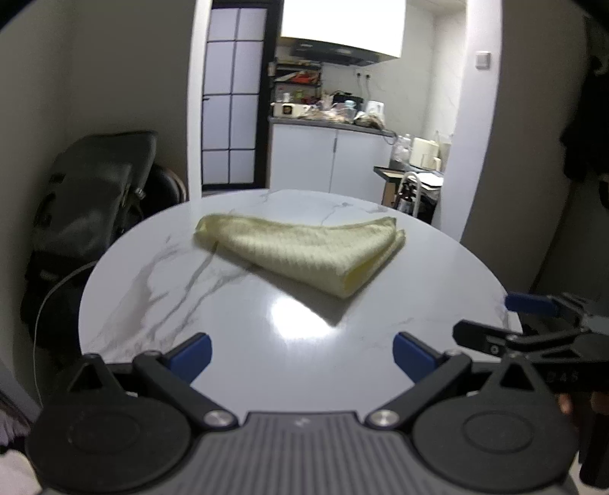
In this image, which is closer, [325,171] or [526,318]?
[526,318]

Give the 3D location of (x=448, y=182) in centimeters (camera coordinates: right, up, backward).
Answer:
(72.5, 42.8, -121.9)

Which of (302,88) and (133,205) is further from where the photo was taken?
(302,88)

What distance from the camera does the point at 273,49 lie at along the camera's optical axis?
1.909 metres

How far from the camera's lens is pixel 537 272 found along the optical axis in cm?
144.1

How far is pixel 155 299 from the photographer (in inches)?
10.24

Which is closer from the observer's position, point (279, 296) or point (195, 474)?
point (195, 474)

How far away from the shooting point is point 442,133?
2.108 m

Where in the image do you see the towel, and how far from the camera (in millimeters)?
[305, 253], 307 millimeters

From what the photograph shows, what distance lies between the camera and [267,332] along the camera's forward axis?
0.241m

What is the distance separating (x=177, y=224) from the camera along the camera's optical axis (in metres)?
0.410

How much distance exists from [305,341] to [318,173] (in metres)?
2.065

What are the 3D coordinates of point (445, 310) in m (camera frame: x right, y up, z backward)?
(0.161, -0.047, -0.284)

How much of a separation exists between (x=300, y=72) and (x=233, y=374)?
8.299 feet

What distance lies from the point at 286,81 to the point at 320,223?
7.183 feet

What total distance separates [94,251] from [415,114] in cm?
289.4

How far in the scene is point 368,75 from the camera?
213.2cm

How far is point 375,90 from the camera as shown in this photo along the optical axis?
221.7 centimetres
